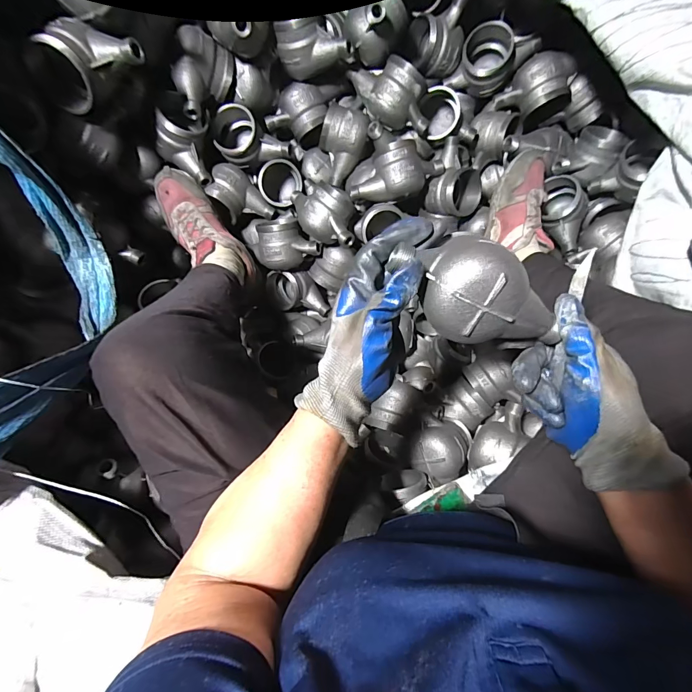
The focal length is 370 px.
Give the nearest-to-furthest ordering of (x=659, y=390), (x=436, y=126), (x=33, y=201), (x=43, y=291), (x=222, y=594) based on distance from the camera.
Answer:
(x=222, y=594) → (x=659, y=390) → (x=33, y=201) → (x=43, y=291) → (x=436, y=126)

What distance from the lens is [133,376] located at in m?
0.282

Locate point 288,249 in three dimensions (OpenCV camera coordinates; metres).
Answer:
(-0.101, -0.165, 0.642)

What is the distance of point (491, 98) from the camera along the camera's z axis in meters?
0.689

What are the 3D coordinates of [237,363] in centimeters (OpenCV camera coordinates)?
(-10.1, 1.7, 33.7)

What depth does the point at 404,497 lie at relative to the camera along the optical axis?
478mm

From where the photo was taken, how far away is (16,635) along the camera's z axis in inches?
12.69

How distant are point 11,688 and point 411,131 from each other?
0.863m

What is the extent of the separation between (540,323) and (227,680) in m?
0.314

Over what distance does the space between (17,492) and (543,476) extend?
0.542 metres

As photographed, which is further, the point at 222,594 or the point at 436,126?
the point at 436,126

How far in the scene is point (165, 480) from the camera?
300 millimetres

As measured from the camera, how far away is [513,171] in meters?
0.623

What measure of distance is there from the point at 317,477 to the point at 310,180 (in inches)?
23.17

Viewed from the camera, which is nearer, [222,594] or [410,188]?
[222,594]

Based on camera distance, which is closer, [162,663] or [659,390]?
[162,663]

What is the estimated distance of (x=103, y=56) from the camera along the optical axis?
454 mm

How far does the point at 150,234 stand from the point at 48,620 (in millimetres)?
572

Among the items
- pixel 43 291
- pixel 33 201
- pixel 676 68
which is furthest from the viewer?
pixel 43 291

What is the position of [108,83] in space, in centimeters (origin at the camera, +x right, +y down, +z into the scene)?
(-30.0, -33.0, 47.5)

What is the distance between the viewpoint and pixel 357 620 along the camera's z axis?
181 millimetres

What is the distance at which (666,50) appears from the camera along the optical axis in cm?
43.8

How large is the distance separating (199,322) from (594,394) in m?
0.338
